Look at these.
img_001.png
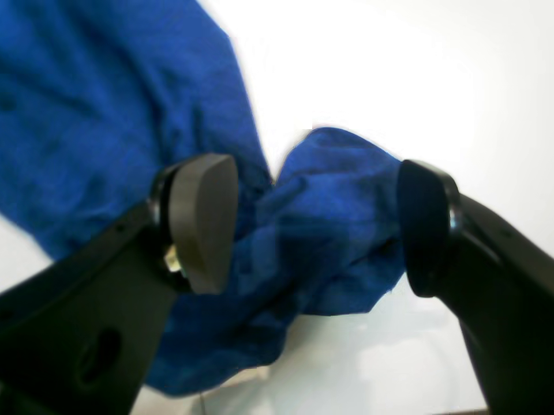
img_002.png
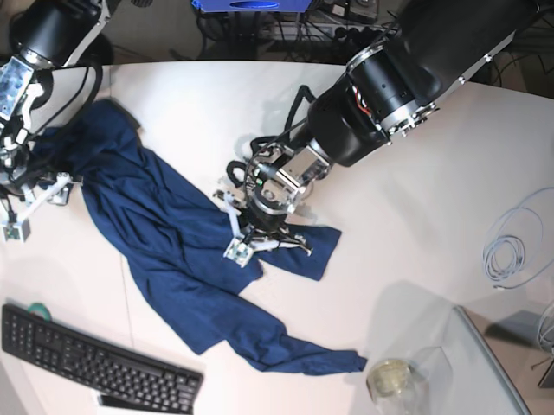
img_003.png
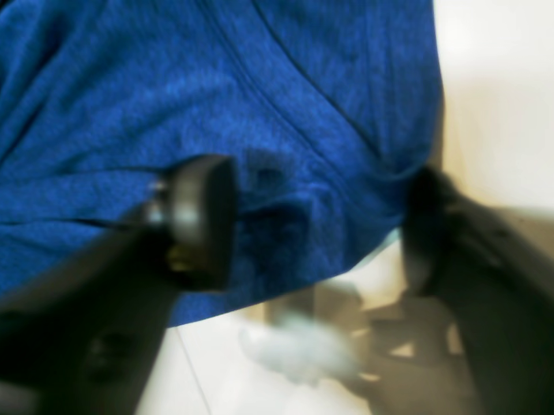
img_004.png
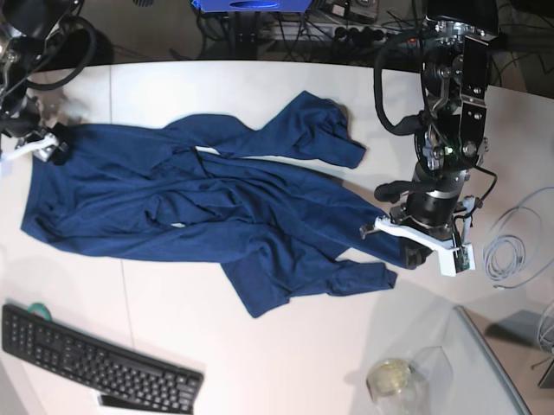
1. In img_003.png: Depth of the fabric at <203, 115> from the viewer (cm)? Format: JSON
{"answer_cm": 12.9}
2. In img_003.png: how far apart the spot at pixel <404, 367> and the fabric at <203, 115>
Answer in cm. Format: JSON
{"answer_cm": 12.8}
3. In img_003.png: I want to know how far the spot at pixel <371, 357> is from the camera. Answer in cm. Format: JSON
{"answer_cm": 12.6}
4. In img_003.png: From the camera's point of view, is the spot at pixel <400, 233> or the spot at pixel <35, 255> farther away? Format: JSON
{"answer": "spot at pixel <35, 255>"}
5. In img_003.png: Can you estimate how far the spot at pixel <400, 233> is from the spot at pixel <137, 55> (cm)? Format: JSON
{"answer_cm": 12.6}
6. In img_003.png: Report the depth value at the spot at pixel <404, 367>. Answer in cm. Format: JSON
{"answer_cm": 12.1}
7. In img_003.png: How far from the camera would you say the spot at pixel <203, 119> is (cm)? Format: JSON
{"answer_cm": 12.9}
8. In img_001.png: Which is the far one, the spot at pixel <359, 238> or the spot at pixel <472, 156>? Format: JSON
{"answer": "spot at pixel <472, 156>"}
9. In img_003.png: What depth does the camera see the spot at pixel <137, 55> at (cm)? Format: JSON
{"answer_cm": 13.7}
